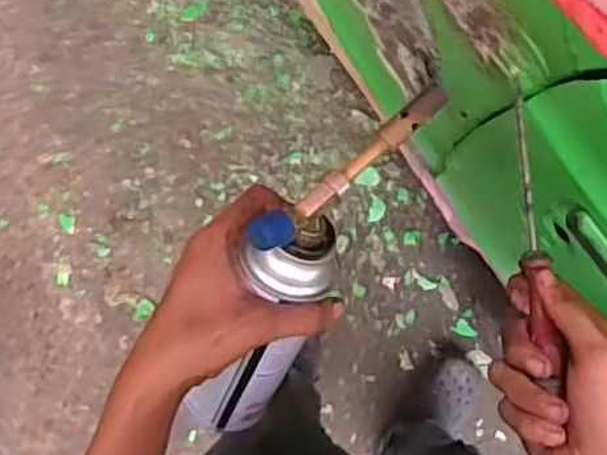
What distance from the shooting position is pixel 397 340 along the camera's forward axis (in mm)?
1395

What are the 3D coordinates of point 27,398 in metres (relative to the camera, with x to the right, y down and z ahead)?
(-0.483, 0.300, 1.418)

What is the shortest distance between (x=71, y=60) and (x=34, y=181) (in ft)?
0.750

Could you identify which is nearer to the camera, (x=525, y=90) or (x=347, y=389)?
(x=525, y=90)

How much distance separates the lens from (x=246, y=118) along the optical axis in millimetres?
1405

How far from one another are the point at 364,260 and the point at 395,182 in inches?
5.97

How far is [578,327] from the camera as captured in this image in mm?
422

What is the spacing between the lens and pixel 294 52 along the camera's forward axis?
1.404m

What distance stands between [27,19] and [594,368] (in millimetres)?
1293

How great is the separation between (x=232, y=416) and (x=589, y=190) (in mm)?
286

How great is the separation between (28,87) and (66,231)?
26.8 centimetres

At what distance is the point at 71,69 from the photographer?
4.711 ft

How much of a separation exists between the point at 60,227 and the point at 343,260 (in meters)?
0.511

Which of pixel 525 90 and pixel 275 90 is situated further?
pixel 275 90

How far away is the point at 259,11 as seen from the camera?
1.415 metres

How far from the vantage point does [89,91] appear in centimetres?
144.3

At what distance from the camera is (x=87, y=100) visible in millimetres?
1441

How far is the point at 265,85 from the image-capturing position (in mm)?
1407

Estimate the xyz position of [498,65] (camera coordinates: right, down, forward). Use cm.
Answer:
(13.0, -10.8, 50.7)

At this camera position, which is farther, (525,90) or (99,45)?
(99,45)

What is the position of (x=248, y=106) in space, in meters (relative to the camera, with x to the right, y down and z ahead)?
(-0.098, -0.219, 1.406)
